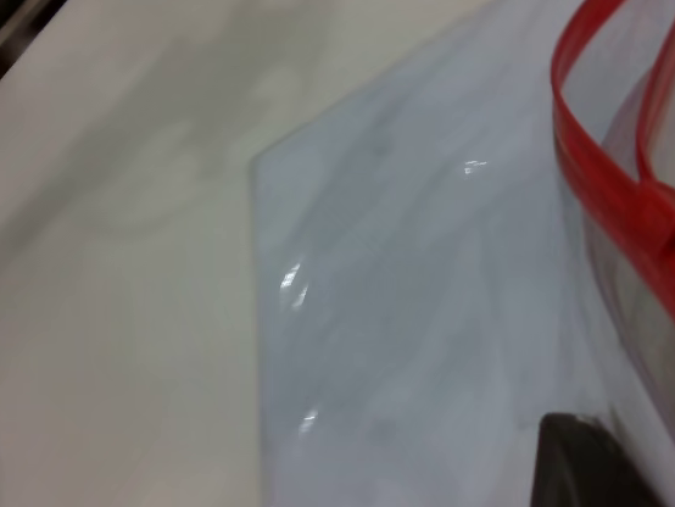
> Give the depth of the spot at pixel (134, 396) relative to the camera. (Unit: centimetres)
~36.3 centimetres
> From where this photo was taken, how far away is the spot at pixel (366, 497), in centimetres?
~25.0 centimetres
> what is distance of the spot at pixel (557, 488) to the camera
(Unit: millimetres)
~103 millimetres
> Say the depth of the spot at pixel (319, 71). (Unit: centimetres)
~39.7 centimetres
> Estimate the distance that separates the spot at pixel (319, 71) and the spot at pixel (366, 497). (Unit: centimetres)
~23.3 centimetres
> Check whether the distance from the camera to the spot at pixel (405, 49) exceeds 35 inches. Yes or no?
no
